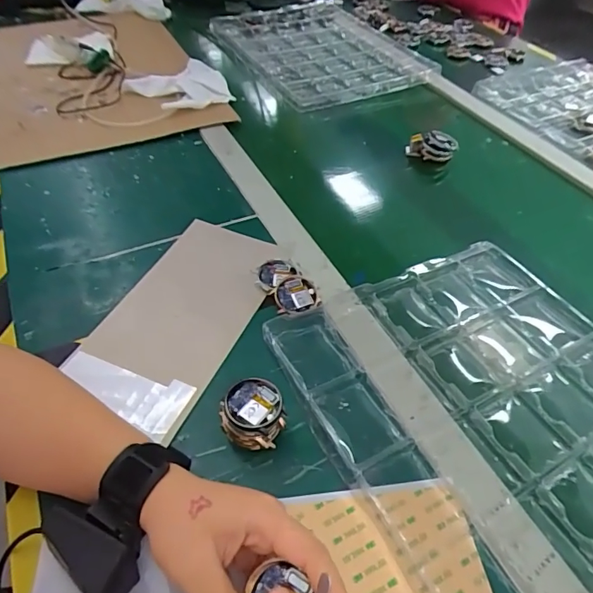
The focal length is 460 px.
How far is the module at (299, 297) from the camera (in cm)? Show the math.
Edges: (276, 303), (315, 288)
Actual size ≈ 4.3 cm
Size in pixels = √((315 − 276)² + (303 − 288)²) = 42 px
Distance = focal length × actual size / size in pixels = 460 × 4.3 / 42 = 47.1 cm
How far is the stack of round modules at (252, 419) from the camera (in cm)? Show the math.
Edges: (253, 377), (253, 451)
Actual size ≈ 5.8 cm
Size in pixels = 451 − 377 = 74 px
Distance = focal length × actual size / size in pixels = 460 × 5.8 / 74 = 36.1 cm
